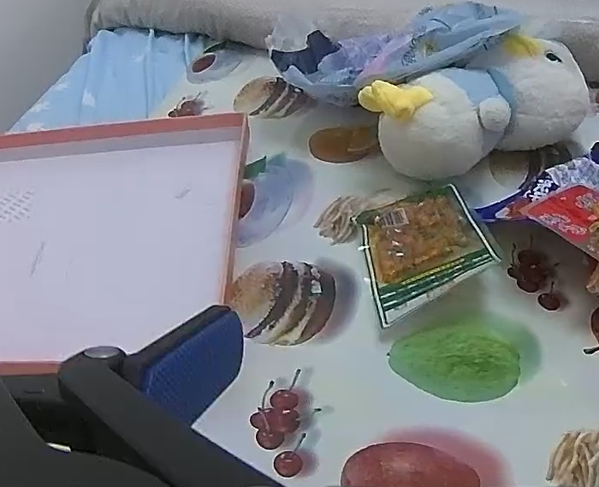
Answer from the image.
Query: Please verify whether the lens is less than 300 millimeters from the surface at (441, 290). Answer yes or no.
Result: no
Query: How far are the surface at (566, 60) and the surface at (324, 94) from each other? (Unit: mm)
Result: approx 249 millimeters
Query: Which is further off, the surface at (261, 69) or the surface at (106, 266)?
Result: The surface at (261, 69), it's more distant.
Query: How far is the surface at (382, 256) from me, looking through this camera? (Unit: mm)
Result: I'd estimate 515 millimeters.
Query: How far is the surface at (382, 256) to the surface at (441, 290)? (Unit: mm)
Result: That's roughly 66 millimeters.
